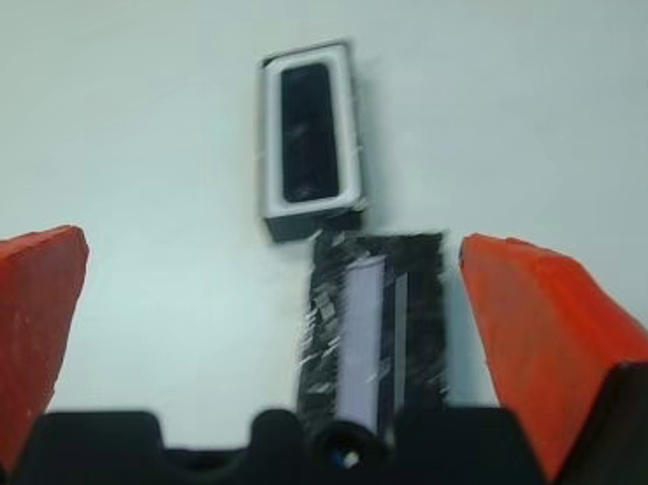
How broad is the box?
(1) 1 inch
(2) 4 inches
(3) 3 inches
(4) 2 inches

4

How do the box and the lid compare, which is closer to the camera?
(1) the lid
(2) the box

1

Tell me how far it is between the lid at x=369, y=329 and the box at x=269, y=143.
(1) 3 inches
(2) 4 inches
(3) 6 inches

2

